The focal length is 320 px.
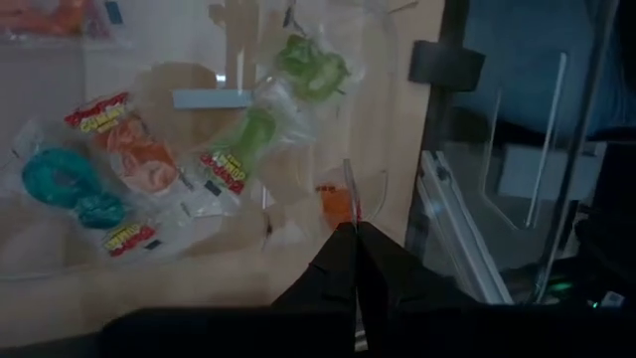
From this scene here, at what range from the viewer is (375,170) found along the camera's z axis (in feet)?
0.709

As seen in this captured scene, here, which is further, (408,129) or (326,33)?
(408,129)

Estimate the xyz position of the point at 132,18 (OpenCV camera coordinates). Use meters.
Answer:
(-0.084, -0.073, 0.143)

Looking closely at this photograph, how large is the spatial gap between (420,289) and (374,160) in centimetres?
15.6

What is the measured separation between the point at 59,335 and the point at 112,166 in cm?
10.0

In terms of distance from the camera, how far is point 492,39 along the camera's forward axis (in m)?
0.225

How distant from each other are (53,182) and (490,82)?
267 mm

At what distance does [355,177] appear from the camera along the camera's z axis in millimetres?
212

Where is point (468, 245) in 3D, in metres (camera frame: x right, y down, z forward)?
(0.091, 0.039, 0.196)

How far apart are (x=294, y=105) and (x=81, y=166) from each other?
10.6cm

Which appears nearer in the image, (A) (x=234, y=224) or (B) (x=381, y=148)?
(A) (x=234, y=224)

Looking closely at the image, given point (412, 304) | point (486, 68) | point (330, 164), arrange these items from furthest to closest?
point (486, 68) → point (330, 164) → point (412, 304)

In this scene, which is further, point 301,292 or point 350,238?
point 350,238

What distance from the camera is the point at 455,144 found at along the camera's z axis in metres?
0.235

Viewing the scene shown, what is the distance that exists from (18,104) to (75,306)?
10.4 cm

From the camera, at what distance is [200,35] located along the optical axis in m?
0.156

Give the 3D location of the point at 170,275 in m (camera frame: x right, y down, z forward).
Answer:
(-0.085, 0.053, 0.182)

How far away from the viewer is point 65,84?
13.8 centimetres

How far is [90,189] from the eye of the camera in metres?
0.143

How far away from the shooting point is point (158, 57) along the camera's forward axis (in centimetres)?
15.1

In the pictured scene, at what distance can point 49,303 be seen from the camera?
0.532 feet

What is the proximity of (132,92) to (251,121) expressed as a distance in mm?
57

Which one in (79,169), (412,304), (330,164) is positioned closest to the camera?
(412,304)
